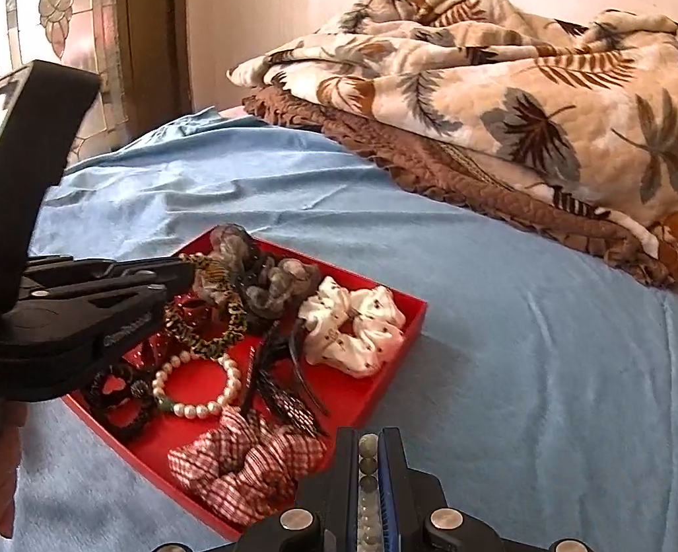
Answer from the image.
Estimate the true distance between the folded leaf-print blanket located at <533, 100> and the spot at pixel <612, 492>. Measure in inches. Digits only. 18
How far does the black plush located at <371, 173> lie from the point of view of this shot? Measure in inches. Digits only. not in frame
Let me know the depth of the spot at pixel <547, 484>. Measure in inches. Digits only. 9
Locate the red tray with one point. <377, 386>
